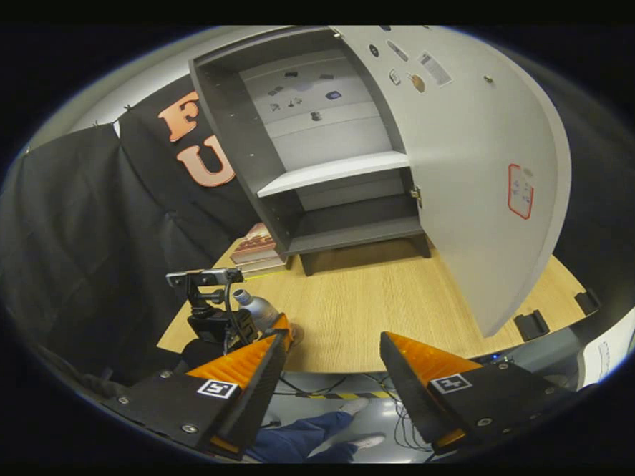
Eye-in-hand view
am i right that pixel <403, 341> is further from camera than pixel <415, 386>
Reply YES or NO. YES
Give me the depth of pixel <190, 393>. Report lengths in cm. About 5.1 centimetres
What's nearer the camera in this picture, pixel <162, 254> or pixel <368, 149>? Pixel <368, 149>
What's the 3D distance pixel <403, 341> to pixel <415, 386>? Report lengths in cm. About 4.9 centimetres
